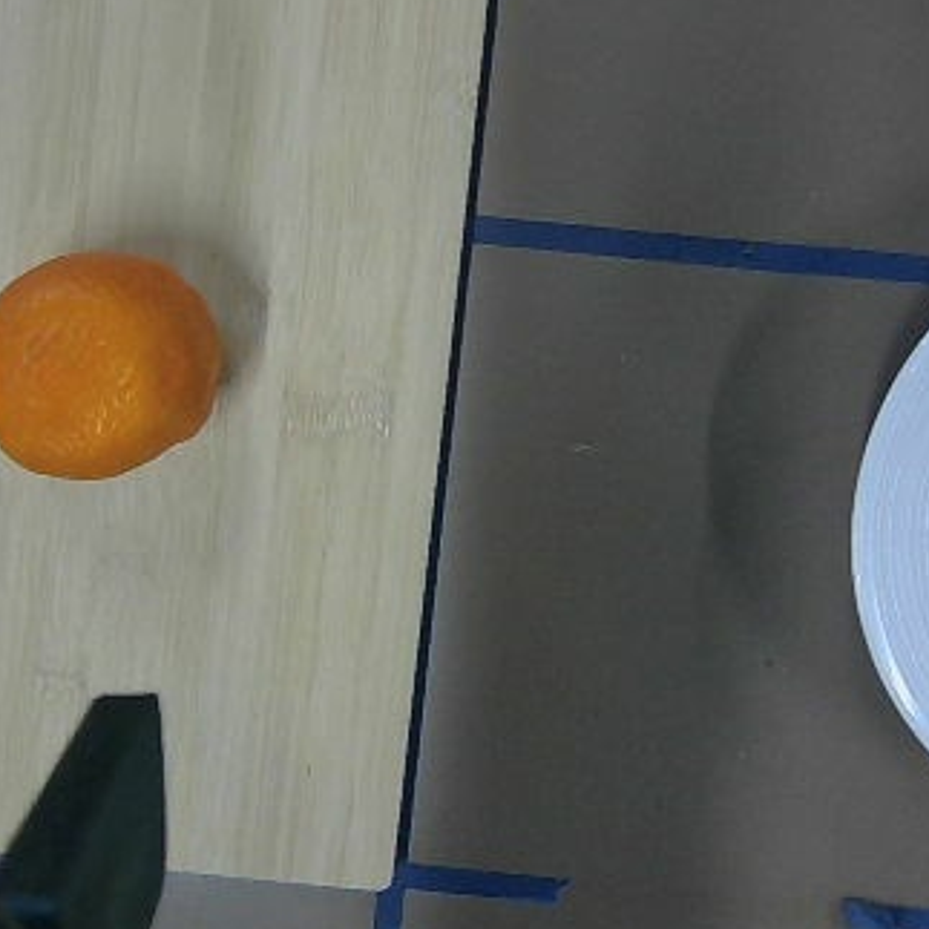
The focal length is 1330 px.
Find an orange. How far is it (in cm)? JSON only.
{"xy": [96, 346], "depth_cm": 40.7}
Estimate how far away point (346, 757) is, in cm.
47.9
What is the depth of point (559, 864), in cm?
49.0
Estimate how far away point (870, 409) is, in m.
0.47
